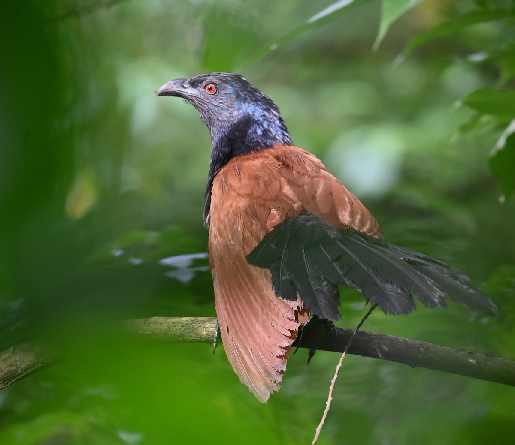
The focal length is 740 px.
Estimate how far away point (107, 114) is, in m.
0.418
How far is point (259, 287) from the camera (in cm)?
65.7
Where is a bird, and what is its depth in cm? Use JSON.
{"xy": [291, 234], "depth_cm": 64.9}
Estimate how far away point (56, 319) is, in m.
0.390
